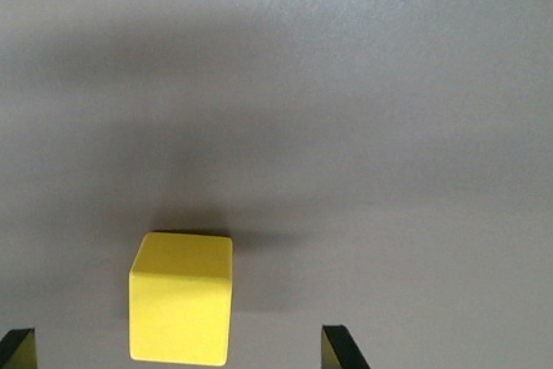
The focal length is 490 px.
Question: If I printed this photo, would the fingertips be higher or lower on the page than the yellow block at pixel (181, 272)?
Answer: lower

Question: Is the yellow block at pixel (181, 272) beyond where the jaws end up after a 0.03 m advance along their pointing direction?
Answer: yes

